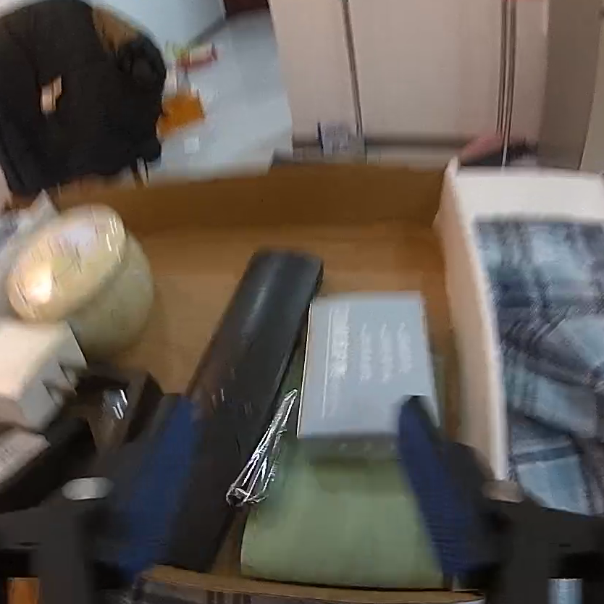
Q: A horizontal line sweeps up the photo from the bottom edge. Which of the black remote or the metal nail clipper does it touch first?
A: the metal nail clipper
Q: Calling sorted(objects, key=lambda o: o.y) on pixel coordinates with y pointing down, which is last, the black remote or the metal nail clipper?
A: the metal nail clipper
